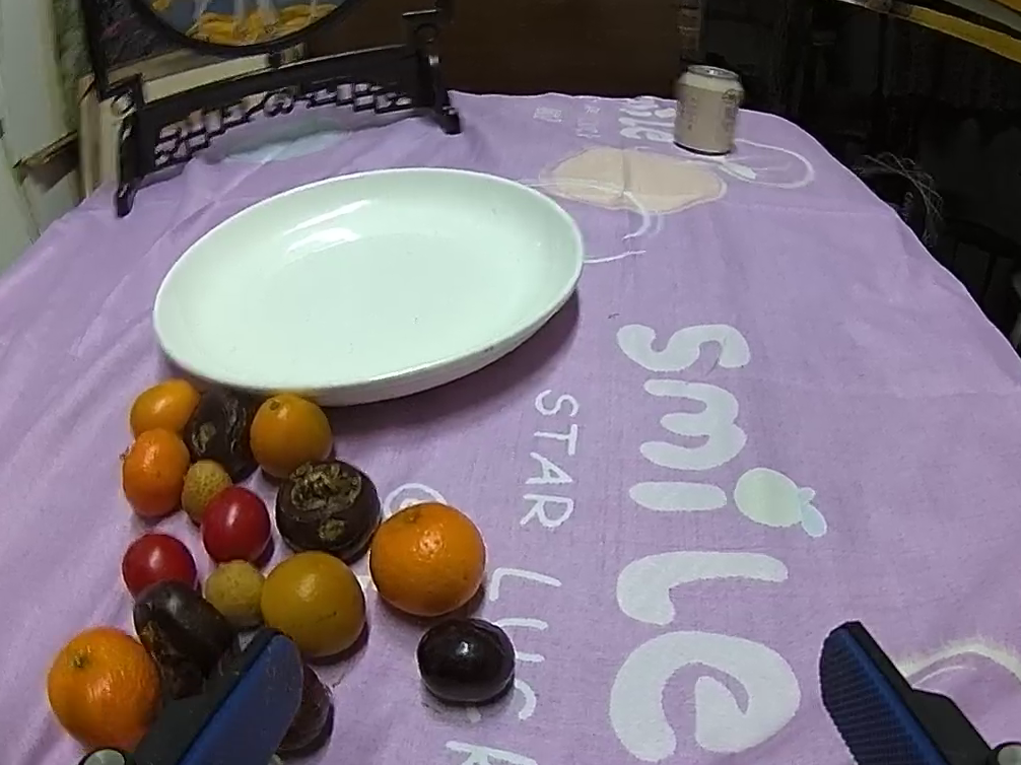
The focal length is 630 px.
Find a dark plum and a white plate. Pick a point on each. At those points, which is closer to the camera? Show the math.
Dark plum: at (464, 662), depth ≈ 18.3 cm
White plate: at (370, 218), depth ≈ 41.7 cm
Compare the depths: 18.3 < 41.7
Answer: dark plum
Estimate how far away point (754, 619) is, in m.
0.218
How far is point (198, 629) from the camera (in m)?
0.170
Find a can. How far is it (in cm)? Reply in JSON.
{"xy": [707, 109], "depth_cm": 55.5}
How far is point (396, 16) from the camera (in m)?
1.064
